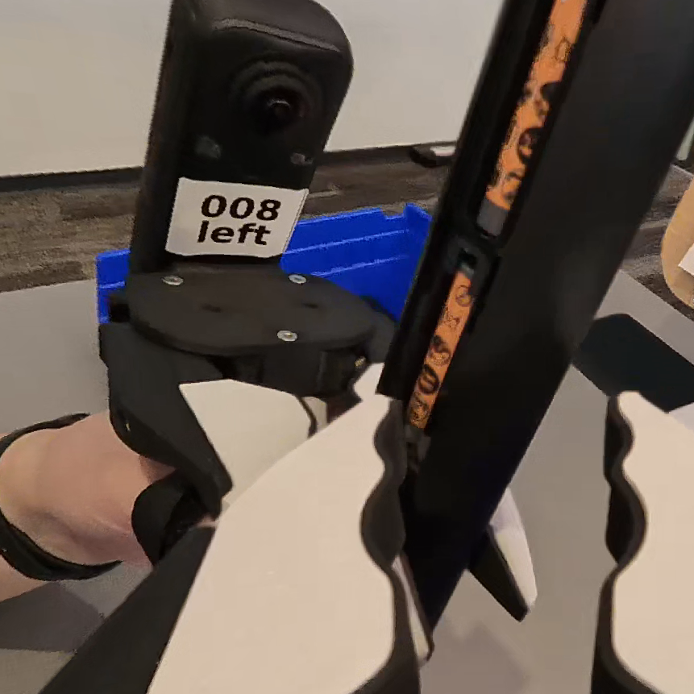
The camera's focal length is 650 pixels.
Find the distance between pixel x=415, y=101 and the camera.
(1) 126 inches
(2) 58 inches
(1) 126 inches
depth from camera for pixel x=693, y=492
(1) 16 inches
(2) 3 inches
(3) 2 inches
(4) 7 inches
(2) 3 inches
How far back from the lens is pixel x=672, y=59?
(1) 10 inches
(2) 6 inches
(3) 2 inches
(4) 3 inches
(4) 3 inches
